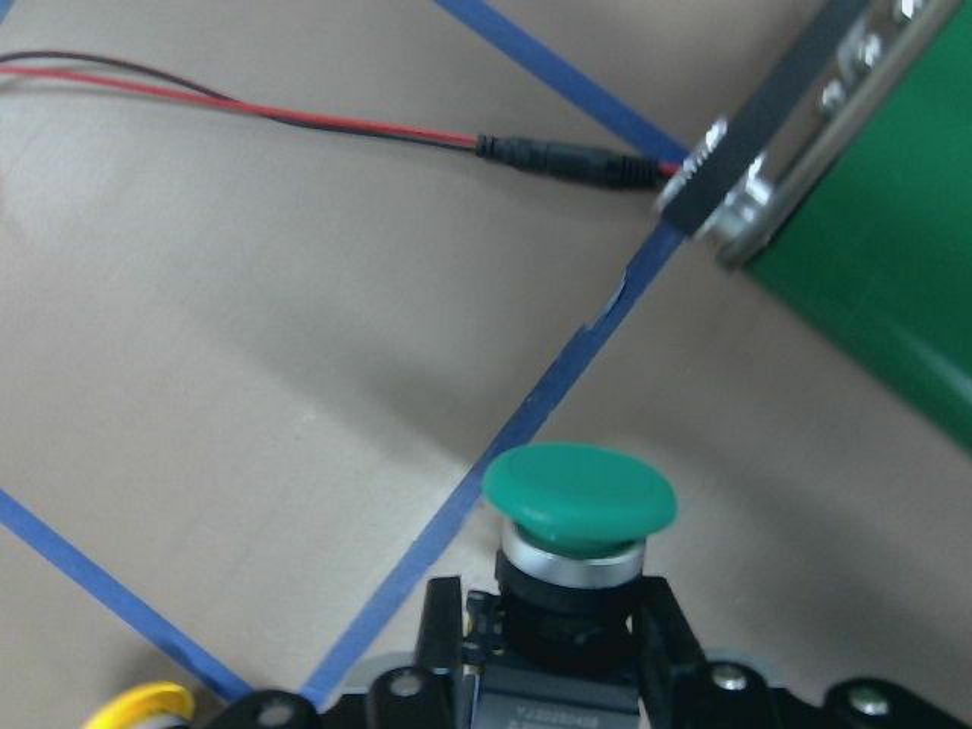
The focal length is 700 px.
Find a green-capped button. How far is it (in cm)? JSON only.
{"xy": [582, 500], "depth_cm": 13.9}
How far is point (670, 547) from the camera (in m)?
0.240
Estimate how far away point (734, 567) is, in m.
0.240
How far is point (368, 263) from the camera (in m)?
0.244
